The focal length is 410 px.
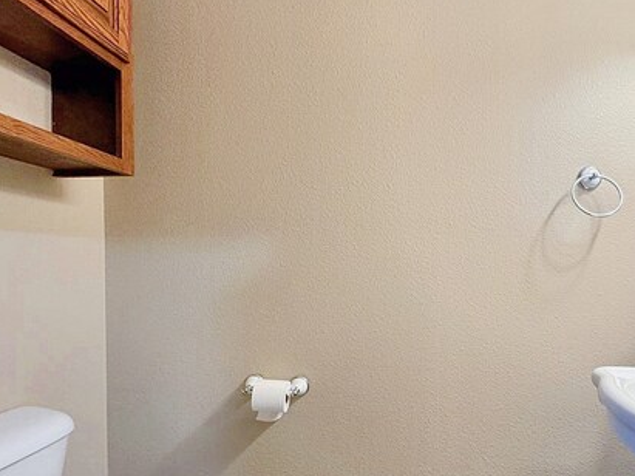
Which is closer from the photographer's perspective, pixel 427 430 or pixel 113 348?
pixel 427 430

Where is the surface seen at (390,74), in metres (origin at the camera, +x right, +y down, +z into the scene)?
(0.24, -0.51, 1.33)

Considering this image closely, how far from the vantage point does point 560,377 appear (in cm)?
115

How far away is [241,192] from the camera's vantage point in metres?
1.41

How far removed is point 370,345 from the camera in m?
1.29

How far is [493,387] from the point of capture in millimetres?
1194

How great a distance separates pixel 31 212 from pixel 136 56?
62cm

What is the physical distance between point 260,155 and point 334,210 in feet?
1.01

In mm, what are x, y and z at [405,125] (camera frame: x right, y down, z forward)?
(292, -351, 1313)

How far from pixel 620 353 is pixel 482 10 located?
116 centimetres

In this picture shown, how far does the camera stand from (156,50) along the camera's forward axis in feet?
4.95

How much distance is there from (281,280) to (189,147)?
1.78ft

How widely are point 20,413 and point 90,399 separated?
0.31 metres

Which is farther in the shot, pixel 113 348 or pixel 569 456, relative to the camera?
pixel 113 348

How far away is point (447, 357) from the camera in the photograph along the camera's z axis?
123 centimetres

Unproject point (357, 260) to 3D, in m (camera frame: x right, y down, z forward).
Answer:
(0.14, 0.08, 1.31)

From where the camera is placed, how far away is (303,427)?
1.32 metres

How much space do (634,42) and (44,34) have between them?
1.65 metres

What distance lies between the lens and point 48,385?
129 centimetres

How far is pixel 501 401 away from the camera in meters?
1.19
